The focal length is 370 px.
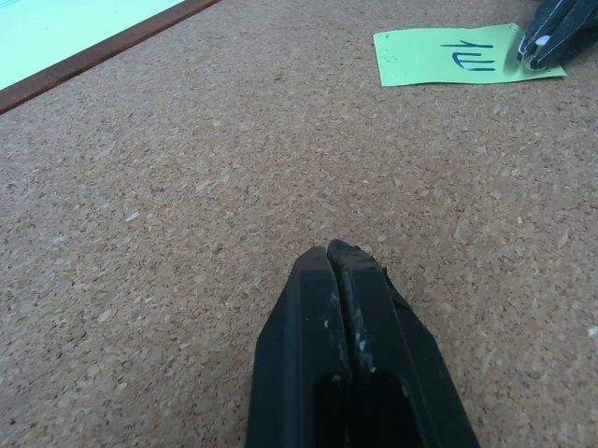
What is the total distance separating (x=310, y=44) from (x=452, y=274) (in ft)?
0.471

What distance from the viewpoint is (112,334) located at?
0.326 feet

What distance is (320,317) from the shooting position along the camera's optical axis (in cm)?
6.6

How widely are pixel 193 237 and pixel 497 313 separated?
0.091 meters

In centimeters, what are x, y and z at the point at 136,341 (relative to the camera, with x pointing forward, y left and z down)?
(9.8, 4.4, 3.1)

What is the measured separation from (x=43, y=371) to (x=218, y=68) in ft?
0.486

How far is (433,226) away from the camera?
113mm

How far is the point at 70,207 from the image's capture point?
129mm

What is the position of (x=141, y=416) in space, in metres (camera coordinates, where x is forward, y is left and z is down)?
(0.087, 0.038, 0.046)

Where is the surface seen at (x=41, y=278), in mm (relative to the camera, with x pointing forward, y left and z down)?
(112, 80, 16)

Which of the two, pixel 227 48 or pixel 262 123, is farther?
pixel 227 48

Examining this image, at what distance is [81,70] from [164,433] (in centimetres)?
19.1

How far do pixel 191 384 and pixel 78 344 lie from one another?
35mm

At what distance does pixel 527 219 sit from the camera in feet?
0.367

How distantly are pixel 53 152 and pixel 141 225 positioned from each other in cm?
6.4

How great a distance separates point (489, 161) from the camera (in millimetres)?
128

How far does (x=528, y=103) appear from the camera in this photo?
146mm

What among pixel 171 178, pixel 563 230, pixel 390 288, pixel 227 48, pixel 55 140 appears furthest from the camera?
pixel 227 48

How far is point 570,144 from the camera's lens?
130 mm

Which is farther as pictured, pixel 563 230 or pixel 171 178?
pixel 171 178

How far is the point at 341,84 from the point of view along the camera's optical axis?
16.3 centimetres

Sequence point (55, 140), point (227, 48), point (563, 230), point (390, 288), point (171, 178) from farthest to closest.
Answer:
point (227, 48) > point (55, 140) > point (171, 178) > point (563, 230) > point (390, 288)
